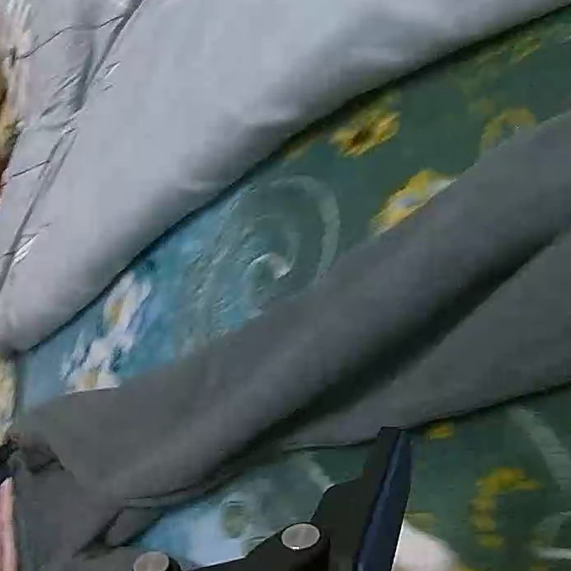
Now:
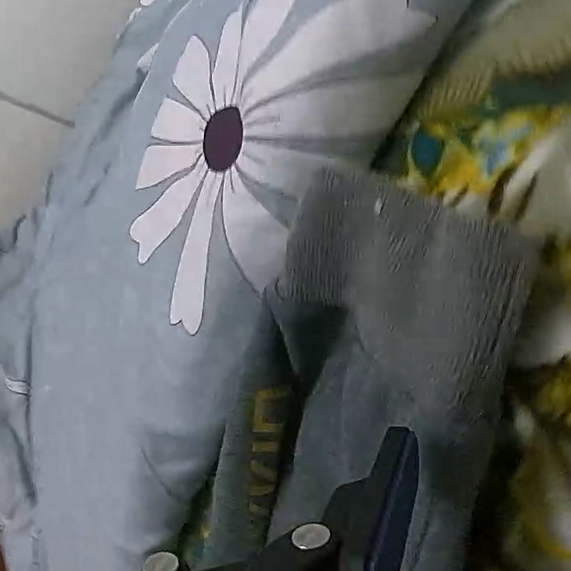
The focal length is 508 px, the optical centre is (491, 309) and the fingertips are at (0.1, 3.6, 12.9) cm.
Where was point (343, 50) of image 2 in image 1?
out of view
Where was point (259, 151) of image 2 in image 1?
out of view
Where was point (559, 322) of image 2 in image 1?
out of view
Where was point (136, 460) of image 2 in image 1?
[329, 37]
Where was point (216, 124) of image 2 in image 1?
out of view
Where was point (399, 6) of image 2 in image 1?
out of view
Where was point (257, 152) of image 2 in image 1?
out of view
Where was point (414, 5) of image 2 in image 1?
out of view
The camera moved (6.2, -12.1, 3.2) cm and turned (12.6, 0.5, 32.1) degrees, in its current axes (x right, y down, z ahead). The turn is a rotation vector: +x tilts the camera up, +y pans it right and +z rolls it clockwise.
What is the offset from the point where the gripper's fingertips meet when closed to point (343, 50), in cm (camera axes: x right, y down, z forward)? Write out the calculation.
Match in image 1: out of view, so can't triangulate
Estimated depth ≈ 18.7 cm
Right of the camera ≈ -6.2 cm
Down from the camera ≈ -10.9 cm
From the fingertips = (right, down, depth) - fingertips = (-6.2, -10.9, 18.7) - (0.1, 3.6, 12.9) = (-6.3, -14.5, 5.8) cm
Between the fingers? no
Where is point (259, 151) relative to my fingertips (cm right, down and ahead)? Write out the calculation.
Match in image 1: out of view, so can't triangulate
Estimated depth ≈ 19.9 cm
Right of the camera ≈ -10.2 cm
Down from the camera ≈ -7.0 cm
From the fingertips = (right, down, depth) - fingertips = (-10.2, -7.0, 19.9) - (0.1, 3.6, 12.9) = (-10.3, -10.6, 7.0) cm
Between the fingers? no
